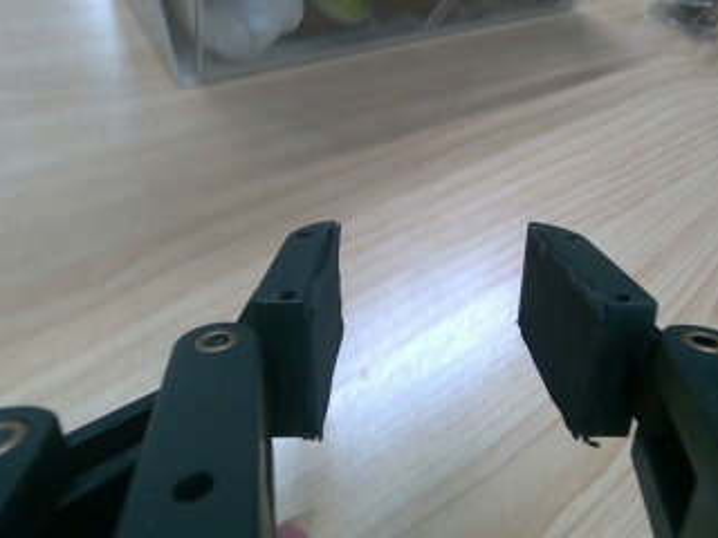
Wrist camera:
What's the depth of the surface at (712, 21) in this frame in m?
0.309 metres
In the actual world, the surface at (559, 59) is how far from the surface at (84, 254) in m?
0.259 metres
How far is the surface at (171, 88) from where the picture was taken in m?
0.221 metres
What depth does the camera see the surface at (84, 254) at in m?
0.168 metres
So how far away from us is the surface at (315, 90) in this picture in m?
0.231 metres
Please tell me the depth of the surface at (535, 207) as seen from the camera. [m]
0.201 metres
